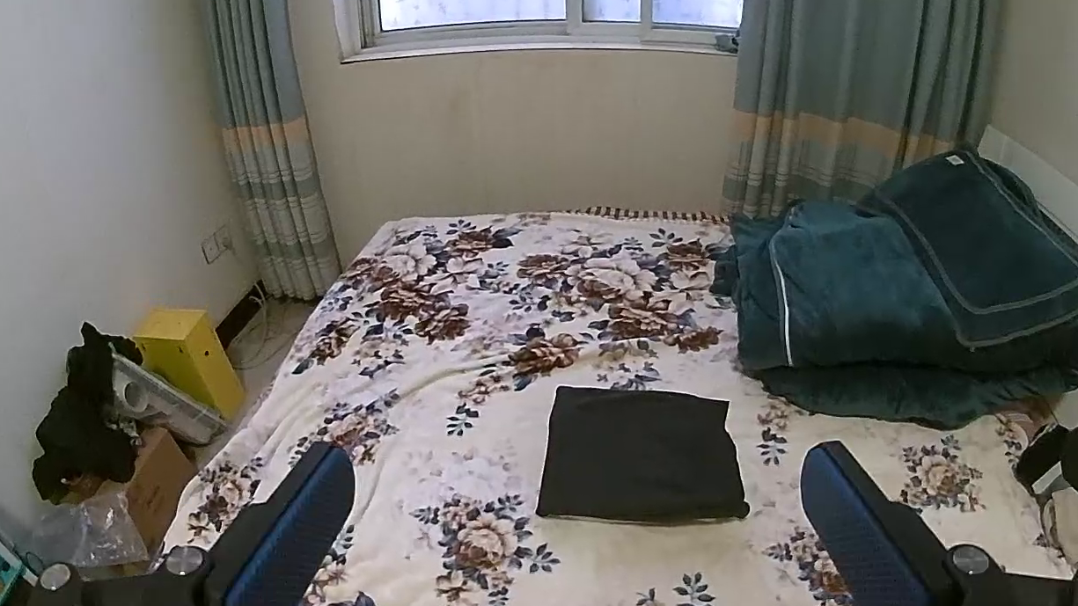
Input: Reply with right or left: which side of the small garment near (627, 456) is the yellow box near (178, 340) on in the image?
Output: left
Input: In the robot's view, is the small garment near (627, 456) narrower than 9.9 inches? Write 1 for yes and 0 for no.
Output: 0
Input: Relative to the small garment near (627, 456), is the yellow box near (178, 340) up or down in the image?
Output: up
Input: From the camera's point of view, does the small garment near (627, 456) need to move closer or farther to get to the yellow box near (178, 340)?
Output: farther
